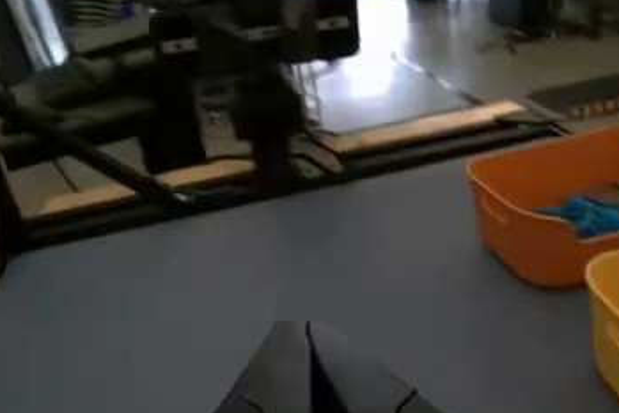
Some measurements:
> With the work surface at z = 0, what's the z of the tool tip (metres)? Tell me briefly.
The drop is 0.246 meters.
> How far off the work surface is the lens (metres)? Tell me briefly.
The camera is at 0.317 meters.
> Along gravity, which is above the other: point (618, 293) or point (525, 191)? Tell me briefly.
It's point (618, 293).
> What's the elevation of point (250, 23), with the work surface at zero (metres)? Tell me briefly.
Its height is 0.234 meters.
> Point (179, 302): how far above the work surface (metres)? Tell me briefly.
It's 0.000 meters up.
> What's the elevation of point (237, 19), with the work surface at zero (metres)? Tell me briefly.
It's 0.240 meters up.
